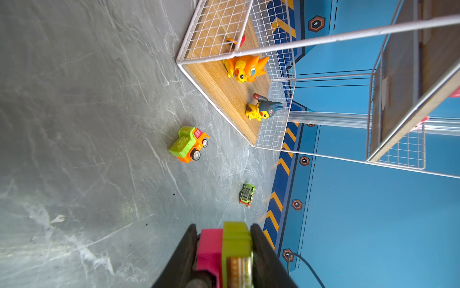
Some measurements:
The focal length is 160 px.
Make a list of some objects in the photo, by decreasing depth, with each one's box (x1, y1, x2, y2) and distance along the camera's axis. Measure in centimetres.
- small green toy car: [239, 183, 255, 208], 41.9 cm
- yellow and gray toy figure: [246, 93, 283, 121], 32.8 cm
- orange dragon toy: [223, 55, 269, 83], 23.2 cm
- green orange toy truck: [168, 126, 210, 163], 20.1 cm

